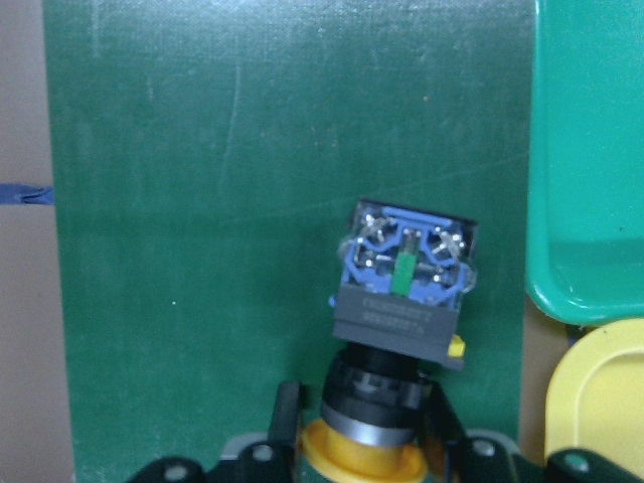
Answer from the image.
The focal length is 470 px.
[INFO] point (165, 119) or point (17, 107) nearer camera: Point (165, 119)
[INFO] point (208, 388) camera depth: 0.153 meters
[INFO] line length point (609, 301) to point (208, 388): 0.165 meters
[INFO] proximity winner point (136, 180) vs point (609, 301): Point (136, 180)
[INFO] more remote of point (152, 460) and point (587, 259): Point (587, 259)
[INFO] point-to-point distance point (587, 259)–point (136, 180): 0.196 meters
